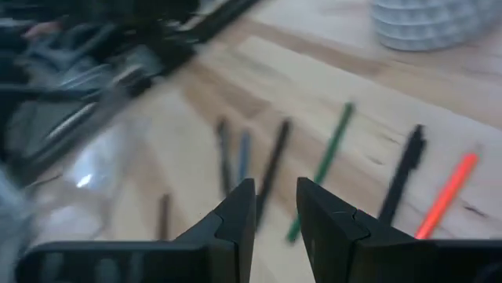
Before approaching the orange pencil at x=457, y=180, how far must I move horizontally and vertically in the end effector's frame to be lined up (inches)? 5.9 inches to the right, 1.6 inches down
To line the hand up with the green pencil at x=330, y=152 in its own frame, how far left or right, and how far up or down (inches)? 2.7 inches to the right, 1.8 inches down
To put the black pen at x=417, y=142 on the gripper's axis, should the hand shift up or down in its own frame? down
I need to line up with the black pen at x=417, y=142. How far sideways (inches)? 5.4 inches to the right
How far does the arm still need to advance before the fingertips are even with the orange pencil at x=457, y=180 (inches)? 3.0 inches
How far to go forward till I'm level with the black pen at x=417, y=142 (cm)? 11.4 centimetres
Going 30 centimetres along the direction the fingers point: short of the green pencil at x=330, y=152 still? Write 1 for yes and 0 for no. 0
